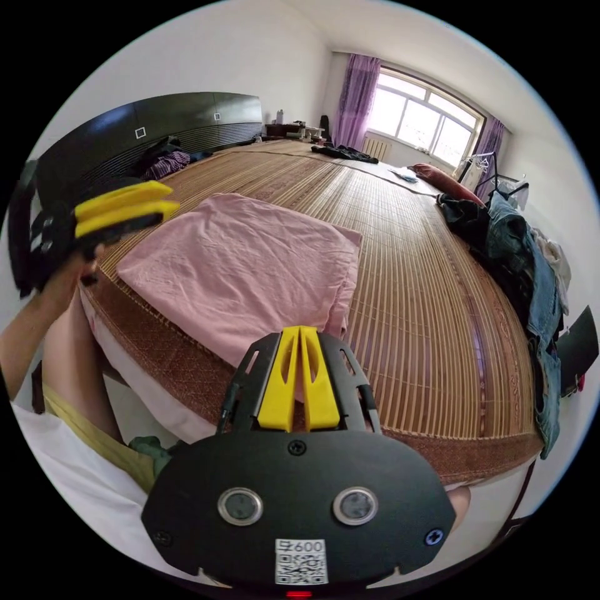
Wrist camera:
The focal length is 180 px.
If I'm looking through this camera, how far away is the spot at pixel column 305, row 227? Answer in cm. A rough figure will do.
39 cm.

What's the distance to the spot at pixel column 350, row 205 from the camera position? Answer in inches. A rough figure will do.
22 in.

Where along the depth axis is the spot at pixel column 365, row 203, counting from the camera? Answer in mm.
591 mm.

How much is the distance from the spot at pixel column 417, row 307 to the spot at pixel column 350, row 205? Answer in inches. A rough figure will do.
17 in.

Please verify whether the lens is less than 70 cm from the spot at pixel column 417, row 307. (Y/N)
Y.

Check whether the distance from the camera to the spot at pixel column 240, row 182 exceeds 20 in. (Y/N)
Y.

